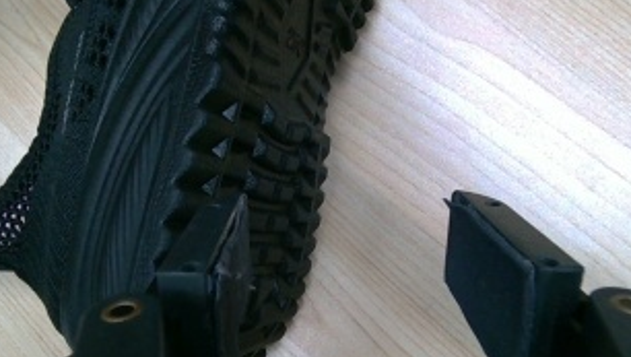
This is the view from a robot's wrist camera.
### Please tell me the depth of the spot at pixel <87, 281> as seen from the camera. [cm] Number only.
11

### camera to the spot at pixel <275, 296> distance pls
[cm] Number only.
15

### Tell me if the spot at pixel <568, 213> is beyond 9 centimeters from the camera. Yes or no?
yes

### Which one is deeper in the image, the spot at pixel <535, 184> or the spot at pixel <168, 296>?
spot at pixel <535, 184>

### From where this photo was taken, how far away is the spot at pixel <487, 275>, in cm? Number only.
8

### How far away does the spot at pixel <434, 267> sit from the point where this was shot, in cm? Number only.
17

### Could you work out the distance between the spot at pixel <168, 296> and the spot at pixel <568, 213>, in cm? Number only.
16

